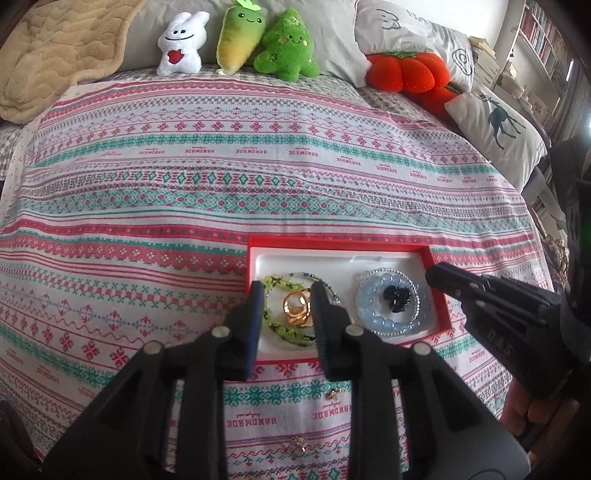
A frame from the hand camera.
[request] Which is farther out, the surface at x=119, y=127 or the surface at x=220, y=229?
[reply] the surface at x=119, y=127
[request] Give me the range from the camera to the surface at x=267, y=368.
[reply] 16.6 cm
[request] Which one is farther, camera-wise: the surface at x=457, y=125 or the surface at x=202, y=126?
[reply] the surface at x=457, y=125
